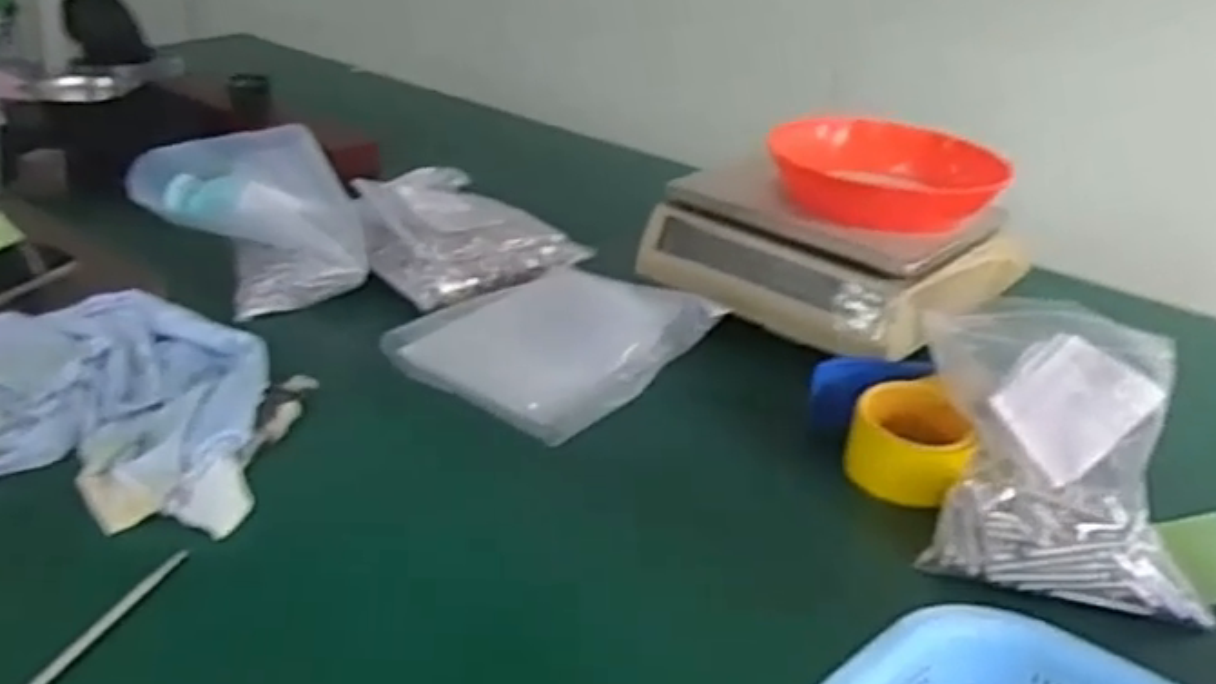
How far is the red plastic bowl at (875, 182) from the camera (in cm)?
98.2
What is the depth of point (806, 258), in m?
0.960
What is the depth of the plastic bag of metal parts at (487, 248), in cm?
105.2
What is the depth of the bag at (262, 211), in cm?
93.3
